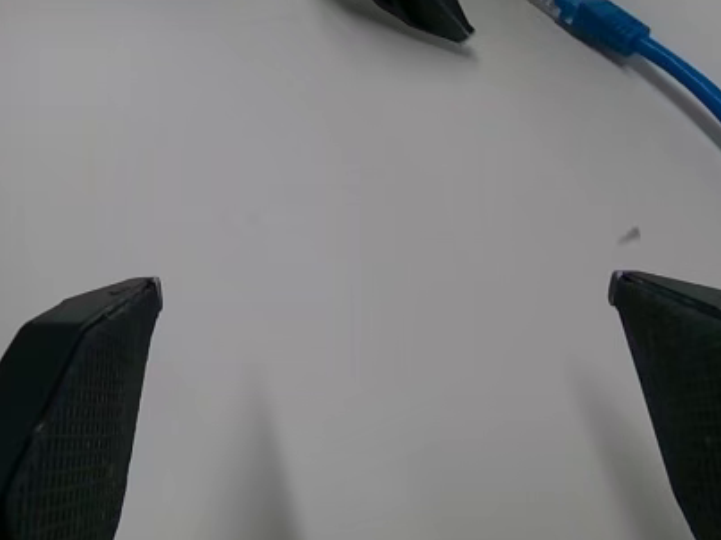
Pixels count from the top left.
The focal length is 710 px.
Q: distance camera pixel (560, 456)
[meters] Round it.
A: 0.15 m
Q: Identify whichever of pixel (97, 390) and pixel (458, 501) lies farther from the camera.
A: Pixel (458, 501)
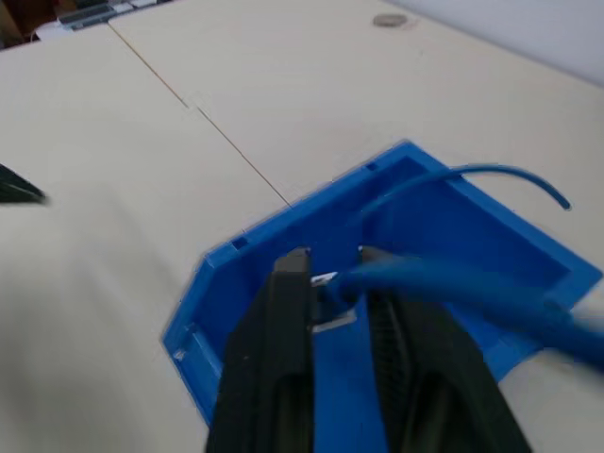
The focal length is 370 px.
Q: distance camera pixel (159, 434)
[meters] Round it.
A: 0.21 m
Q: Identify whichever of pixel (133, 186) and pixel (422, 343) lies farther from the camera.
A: Pixel (133, 186)
